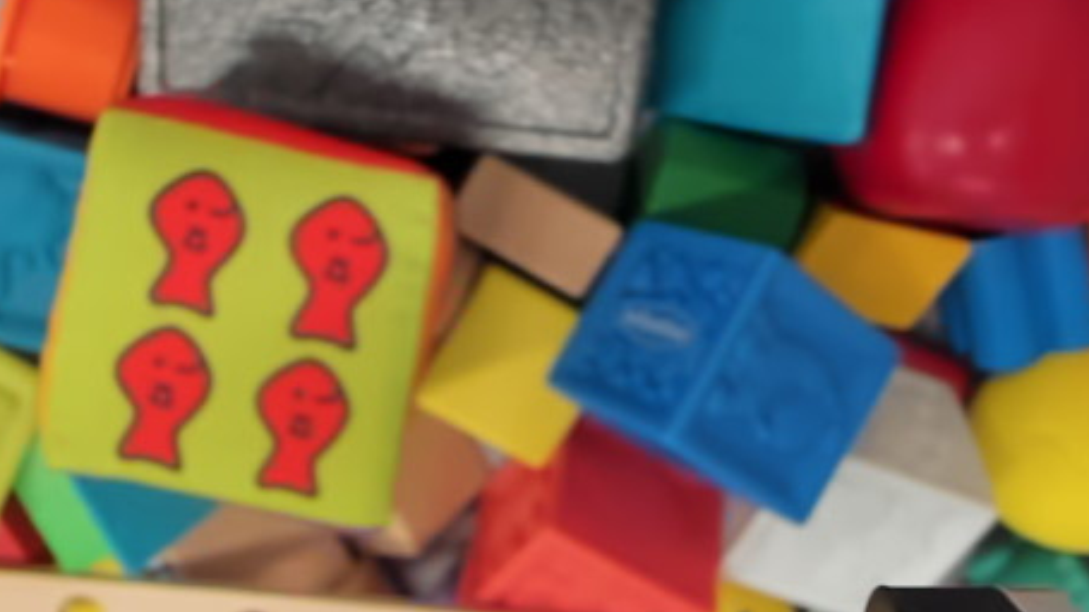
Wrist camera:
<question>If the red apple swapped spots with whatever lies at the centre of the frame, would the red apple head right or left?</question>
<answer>left</answer>
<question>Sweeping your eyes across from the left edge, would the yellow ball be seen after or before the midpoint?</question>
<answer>after</answer>
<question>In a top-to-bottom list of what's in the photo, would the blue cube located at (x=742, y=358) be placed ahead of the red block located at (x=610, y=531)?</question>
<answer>yes</answer>
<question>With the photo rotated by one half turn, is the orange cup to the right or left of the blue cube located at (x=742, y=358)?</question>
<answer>right</answer>
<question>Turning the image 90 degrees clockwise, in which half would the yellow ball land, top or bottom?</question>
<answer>bottom</answer>
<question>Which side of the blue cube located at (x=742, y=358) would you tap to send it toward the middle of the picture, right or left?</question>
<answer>right</answer>
